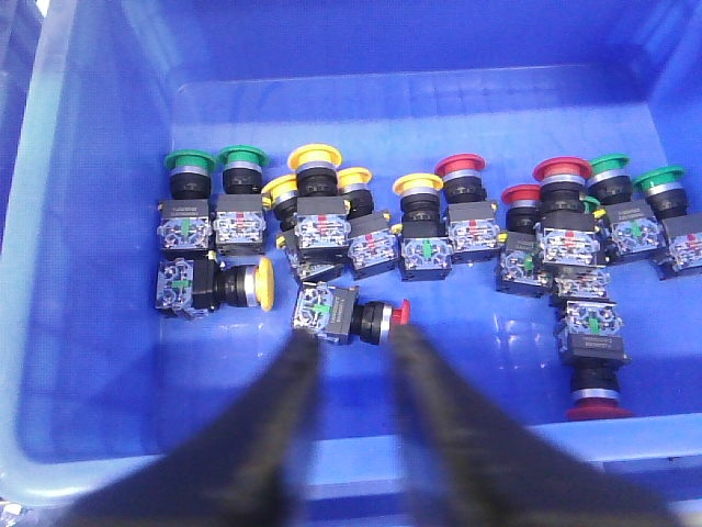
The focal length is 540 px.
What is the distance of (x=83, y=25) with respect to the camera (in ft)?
0.951

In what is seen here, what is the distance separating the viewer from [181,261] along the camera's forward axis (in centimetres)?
36.3

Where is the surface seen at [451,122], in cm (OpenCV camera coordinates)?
(8.3, -9.8, 45.0)

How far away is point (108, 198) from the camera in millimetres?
304

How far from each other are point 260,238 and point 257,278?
29 millimetres

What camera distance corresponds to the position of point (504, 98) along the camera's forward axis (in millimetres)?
460

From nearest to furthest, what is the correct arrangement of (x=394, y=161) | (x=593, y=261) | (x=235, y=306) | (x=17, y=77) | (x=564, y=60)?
(x=17, y=77) → (x=593, y=261) → (x=235, y=306) → (x=394, y=161) → (x=564, y=60)

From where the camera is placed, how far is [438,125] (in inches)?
17.64

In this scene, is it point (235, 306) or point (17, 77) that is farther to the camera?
point (235, 306)

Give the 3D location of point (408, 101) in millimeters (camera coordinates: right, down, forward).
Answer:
(48, -117, 456)

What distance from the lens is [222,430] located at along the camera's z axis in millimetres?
85

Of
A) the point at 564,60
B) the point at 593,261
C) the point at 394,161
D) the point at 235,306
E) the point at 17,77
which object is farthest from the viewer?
the point at 564,60

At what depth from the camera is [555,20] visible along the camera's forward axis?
422 millimetres

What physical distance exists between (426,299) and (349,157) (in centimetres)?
12.9

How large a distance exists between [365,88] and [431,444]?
0.412 meters

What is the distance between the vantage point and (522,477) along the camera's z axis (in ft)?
0.240

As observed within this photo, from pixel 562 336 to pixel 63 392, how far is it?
301 millimetres

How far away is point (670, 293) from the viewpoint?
397mm

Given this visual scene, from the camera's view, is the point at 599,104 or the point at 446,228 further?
the point at 599,104

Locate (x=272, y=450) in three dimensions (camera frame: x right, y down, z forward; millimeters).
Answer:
(-11, 28, 74)

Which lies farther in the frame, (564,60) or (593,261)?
(564,60)

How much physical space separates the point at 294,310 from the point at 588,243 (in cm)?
19.7

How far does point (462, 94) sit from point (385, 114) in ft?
0.226
